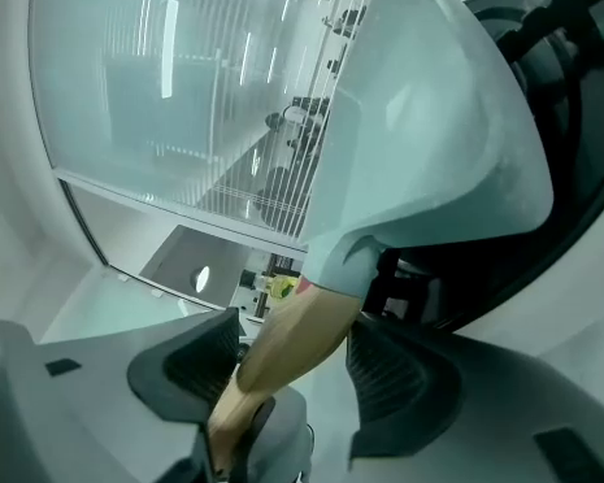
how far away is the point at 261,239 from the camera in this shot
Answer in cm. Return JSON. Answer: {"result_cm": 77.8}
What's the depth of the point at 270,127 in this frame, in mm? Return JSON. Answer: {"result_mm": 493}
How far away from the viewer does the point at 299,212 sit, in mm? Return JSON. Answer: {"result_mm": 694}
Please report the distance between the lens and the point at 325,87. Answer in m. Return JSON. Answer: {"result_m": 0.403}
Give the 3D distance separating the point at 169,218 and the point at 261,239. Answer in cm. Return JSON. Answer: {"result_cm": 41.2}
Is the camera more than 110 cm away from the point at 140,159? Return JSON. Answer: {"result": false}
